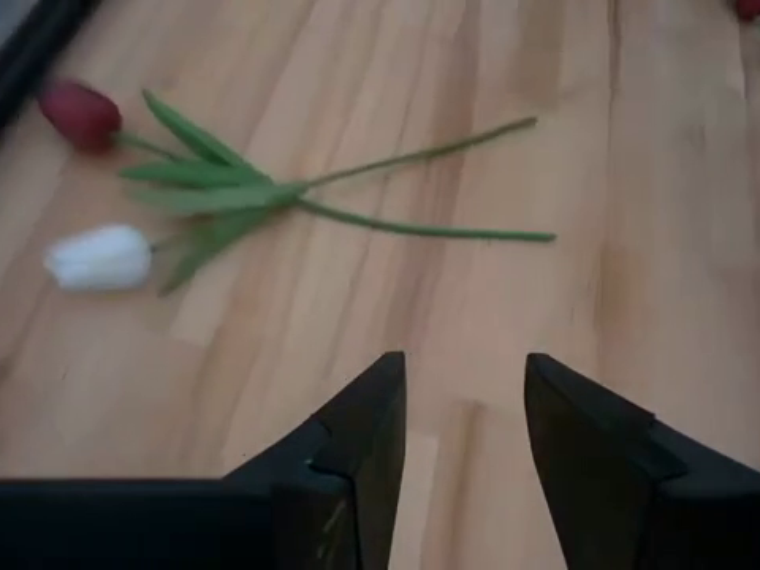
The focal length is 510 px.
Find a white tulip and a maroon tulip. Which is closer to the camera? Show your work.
White tulip: at (98, 257), depth ≈ 26.0 cm
Maroon tulip: at (79, 114), depth ≈ 29.2 cm
Depths: 26.0 < 29.2
Closer: white tulip
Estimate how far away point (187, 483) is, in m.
0.04
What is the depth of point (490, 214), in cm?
35.9
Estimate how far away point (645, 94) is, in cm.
44.8
